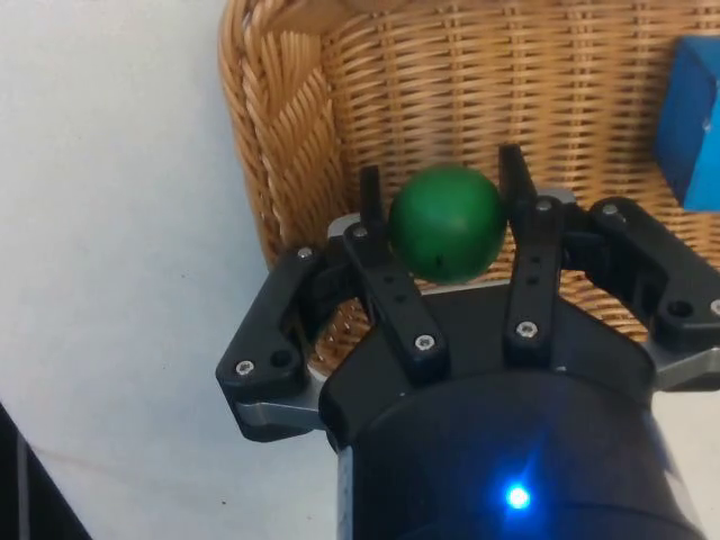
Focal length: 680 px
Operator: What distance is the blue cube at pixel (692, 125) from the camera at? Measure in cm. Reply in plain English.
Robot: In camera coordinates, the blue cube at pixel (692, 125) has a depth of 25.1 cm.
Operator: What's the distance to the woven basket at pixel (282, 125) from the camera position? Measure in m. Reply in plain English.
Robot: The z-distance from the camera to the woven basket at pixel (282, 125) is 0.260 m.
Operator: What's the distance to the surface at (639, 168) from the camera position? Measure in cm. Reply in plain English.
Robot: The surface at (639, 168) lies at roughly 30.5 cm from the camera.
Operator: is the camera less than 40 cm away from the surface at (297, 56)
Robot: Yep.
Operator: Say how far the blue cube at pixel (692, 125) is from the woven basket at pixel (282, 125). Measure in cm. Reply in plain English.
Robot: A straight line from the blue cube at pixel (692, 125) to the woven basket at pixel (282, 125) would be 15.0 cm long.
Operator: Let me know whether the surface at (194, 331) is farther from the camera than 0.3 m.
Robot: Yep.
